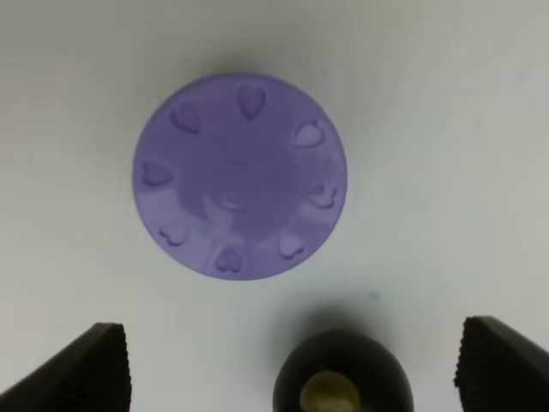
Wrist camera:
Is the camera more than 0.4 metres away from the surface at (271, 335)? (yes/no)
no

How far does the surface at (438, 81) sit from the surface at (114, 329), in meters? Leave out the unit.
0.166

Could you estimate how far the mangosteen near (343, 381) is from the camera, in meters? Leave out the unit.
0.203

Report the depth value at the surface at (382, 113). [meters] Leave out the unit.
0.222

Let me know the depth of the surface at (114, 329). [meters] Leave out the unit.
0.114

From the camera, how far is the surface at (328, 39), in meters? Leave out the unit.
0.214

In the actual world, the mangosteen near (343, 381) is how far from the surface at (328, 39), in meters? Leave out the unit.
0.137

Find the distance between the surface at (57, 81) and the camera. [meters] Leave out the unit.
0.218

